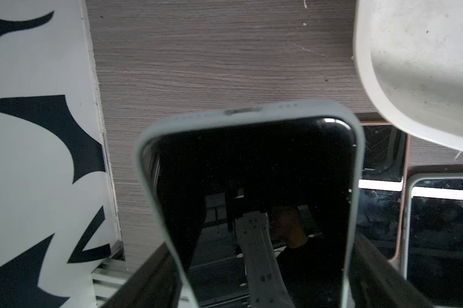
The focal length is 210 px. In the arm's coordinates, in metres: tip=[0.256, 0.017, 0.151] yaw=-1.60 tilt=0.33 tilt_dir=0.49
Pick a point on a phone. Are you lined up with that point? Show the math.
Phone: pixel (450, 201)
Where the gripper would land: (280, 157)
Error right in the picture ≈ 0.169 m
Error up in the picture ≈ -0.034 m
Picture right, in the arm's axes = (cos(yaw), sin(yaw)) = (cos(-1.60), sin(-1.60)) = (-0.029, -1.000)
Picture up, in the arm's axes = (-sin(yaw), cos(yaw)) = (1.000, -0.029)
Move = error right × picture right + error up × picture up = 0.169 × (-0.029, -1.000) + (-0.034) × (1.000, -0.029) = (-0.039, -0.168) m
Target = tip + move = (0.256, 0.017) + (-0.039, -0.168) = (0.217, -0.151) m
Length of the move = √((-0.039)² + (-0.168)²) = 0.172 m
Lined up (within 0.02 m)? 0.172 ≥ 0.02, so no
